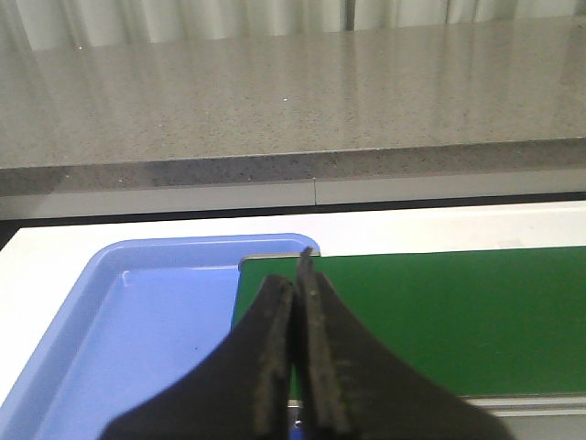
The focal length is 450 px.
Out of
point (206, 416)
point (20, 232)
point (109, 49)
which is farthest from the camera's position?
point (109, 49)

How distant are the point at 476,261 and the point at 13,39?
3.893ft

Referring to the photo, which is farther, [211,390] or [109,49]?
[109,49]

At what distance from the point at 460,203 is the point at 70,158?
0.522 m

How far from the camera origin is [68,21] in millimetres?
1096

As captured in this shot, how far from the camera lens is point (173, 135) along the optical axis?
0.633m

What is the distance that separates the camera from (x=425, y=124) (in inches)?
24.08

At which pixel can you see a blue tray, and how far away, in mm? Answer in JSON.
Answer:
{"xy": [157, 331], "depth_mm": 455}

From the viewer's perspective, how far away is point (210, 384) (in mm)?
69

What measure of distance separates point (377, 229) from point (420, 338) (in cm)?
24.1

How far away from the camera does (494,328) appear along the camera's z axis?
351mm

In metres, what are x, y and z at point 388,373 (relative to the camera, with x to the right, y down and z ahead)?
(0.015, 0.027, 0.071)

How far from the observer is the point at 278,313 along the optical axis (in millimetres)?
95

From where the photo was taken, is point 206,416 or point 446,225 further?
point 446,225

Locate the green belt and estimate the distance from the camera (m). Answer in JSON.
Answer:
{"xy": [458, 313], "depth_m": 0.367}

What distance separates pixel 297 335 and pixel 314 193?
1.650 ft

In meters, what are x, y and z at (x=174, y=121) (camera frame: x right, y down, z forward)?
(-0.179, -0.117, 0.675)

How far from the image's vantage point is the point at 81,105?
0.758 meters

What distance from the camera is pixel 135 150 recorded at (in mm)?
598
